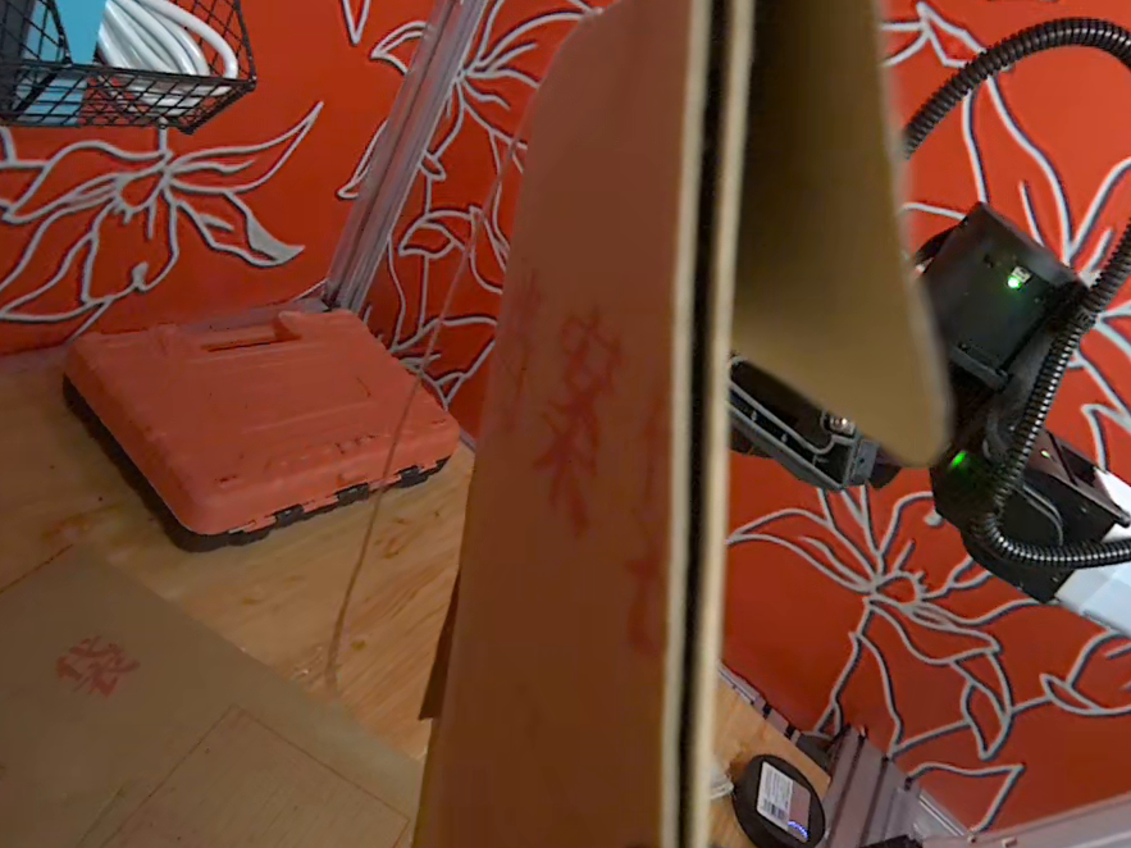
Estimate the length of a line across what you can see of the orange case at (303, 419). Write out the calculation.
True span ≈ 26.9 cm
Edge pixels: (109, 443), (437, 403)
Span in pixels = √((437 − 109)² + (443 − 403)²) = 330 px
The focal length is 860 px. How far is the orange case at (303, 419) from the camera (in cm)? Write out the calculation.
Distance from the camera = focal length × true span ÷ span in pixels = 860 × 26.9 ÷ 330 = 70.1 cm
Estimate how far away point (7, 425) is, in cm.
62.7
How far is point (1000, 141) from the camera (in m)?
0.72
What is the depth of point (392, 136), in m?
0.93
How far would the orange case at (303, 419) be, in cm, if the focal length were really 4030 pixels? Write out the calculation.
Distance from the camera = focal length × true span ÷ span in pixels = 4030 × 26.9 ÷ 330 = 328.5 cm
